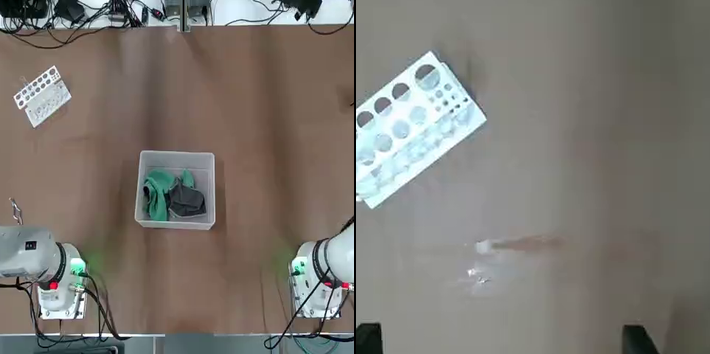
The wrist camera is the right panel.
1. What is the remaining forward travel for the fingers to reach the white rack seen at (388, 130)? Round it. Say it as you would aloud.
Thirty-six centimetres.
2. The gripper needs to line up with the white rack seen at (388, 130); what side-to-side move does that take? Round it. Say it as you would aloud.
Left by seventeen centimetres.
